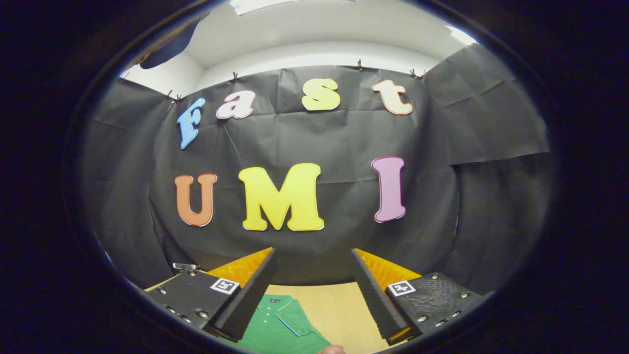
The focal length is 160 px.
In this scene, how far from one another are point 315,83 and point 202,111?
2.283 ft

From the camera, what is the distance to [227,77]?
709 mm

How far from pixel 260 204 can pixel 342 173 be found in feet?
1.243

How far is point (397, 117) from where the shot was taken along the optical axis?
677 millimetres

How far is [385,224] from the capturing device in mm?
615

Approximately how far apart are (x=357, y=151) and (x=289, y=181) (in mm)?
327

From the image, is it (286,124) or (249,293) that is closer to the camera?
(249,293)

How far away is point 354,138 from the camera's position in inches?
26.62

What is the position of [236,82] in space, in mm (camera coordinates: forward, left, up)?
(702, 490, 694)

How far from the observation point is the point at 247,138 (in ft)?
2.171

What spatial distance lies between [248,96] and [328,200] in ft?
2.453

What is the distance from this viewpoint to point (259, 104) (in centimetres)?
69.6

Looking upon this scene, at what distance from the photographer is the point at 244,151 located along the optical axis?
2.164 feet

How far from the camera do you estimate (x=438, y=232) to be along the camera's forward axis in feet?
1.971

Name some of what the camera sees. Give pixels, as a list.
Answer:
- shirt collar [283,303]
- tabletop [344,309]

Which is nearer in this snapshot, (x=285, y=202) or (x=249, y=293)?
(x=249, y=293)

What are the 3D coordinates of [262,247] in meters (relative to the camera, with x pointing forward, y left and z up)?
(0.604, 0.232, -0.328)
